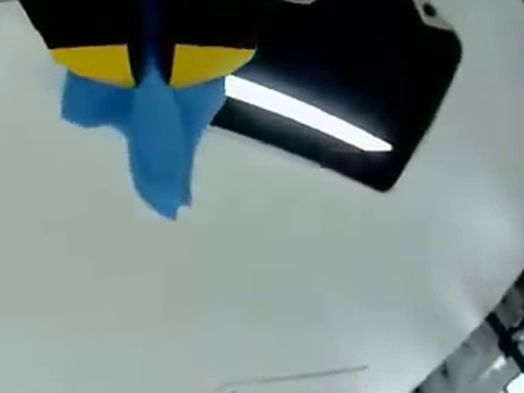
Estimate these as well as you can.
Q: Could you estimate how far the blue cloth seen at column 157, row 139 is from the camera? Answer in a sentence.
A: From the viewpoint of this photo, the blue cloth seen at column 157, row 139 is 0.117 m away.
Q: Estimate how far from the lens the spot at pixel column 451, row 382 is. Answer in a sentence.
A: The distance between the lens and the spot at pixel column 451, row 382 is 3.906 m.
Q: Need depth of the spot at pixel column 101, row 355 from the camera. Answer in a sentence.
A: Looking through the camera, the spot at pixel column 101, row 355 is about 0.288 m away.
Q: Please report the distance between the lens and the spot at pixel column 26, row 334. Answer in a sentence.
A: Looking through the camera, the spot at pixel column 26, row 334 is about 0.239 m away.
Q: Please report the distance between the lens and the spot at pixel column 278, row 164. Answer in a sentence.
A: The camera's distance to the spot at pixel column 278, row 164 comes out to 0.248 m.
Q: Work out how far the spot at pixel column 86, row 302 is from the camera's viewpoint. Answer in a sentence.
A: By my estimate, the spot at pixel column 86, row 302 is 0.247 m from the camera.
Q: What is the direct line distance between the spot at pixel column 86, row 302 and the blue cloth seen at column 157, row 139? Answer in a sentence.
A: The spot at pixel column 86, row 302 and the blue cloth seen at column 157, row 139 sit about 0.197 m from each other.
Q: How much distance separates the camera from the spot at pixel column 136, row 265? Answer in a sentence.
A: The spot at pixel column 136, row 265 is at a depth of 0.247 m.
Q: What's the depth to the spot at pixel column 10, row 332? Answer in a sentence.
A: The spot at pixel column 10, row 332 has a depth from the camera of 0.231 m.
